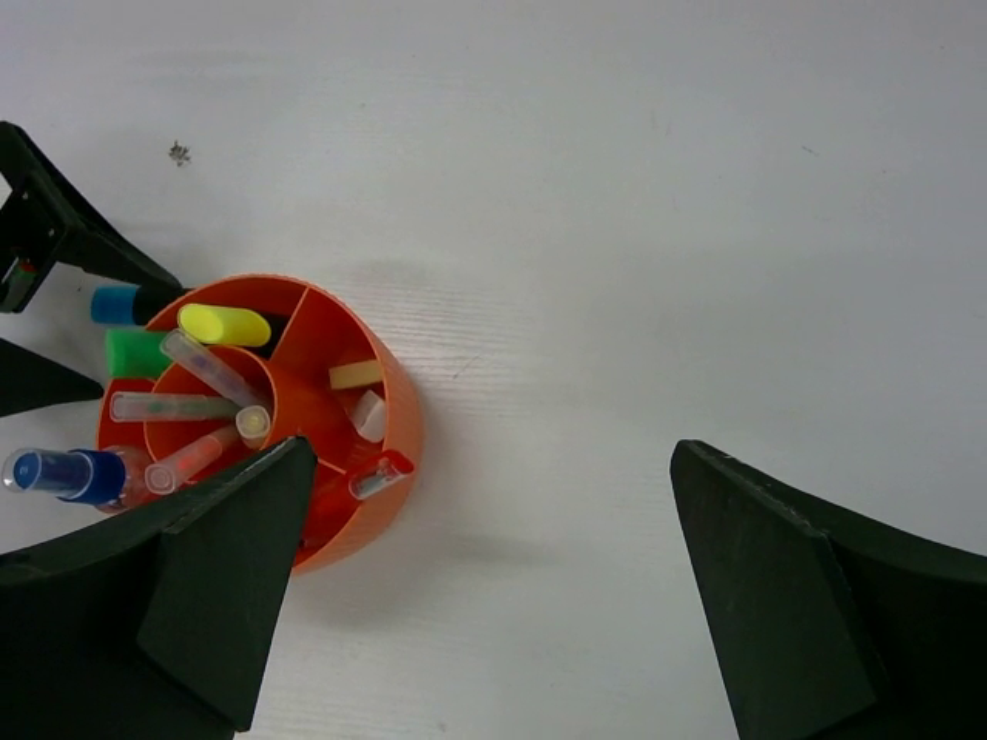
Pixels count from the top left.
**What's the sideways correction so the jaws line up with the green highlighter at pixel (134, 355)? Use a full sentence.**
In the left-right direction, the green highlighter at pixel (134, 355) is displaced from the claw by 6.7 inches to the left.

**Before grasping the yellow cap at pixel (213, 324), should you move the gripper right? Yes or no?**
no

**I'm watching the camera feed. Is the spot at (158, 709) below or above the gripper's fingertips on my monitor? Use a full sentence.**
The spot at (158, 709) appears below the gripper's fingertips in the camera image.

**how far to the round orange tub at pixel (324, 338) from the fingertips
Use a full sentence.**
From the fingertips, the distance to the round orange tub at pixel (324, 338) comes to 7.5 inches.

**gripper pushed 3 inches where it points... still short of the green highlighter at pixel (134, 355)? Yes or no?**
yes

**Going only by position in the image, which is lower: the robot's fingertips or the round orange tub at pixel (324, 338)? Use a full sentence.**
The robot's fingertips are lower in the image.

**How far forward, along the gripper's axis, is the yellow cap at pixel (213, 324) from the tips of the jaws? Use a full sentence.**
To be level with the yellow cap at pixel (213, 324), the gripper must still advance 3.9 inches.

